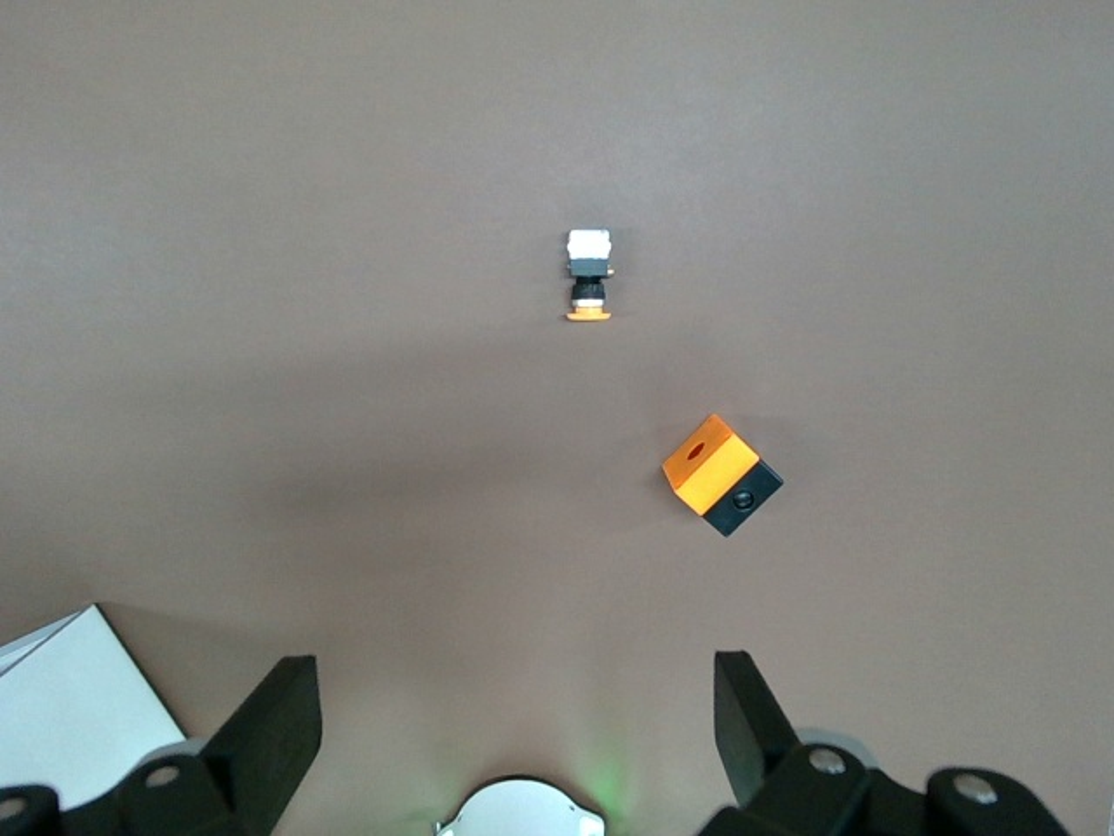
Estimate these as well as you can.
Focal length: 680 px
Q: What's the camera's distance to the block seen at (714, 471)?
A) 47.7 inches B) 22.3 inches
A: B
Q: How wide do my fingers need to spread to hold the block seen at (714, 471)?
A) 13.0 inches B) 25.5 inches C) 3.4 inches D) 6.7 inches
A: C
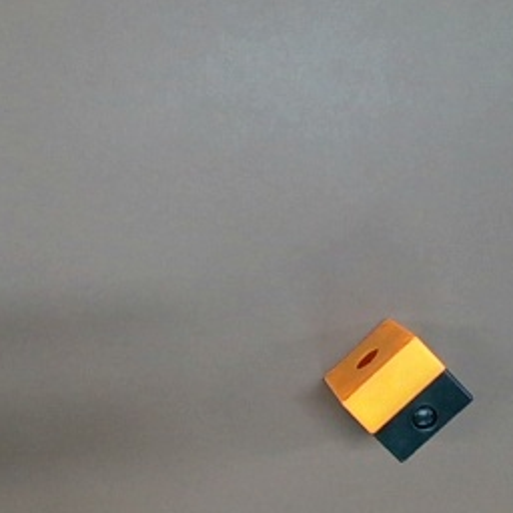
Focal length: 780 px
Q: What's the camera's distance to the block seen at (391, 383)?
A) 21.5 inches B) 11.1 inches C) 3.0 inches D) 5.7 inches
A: A
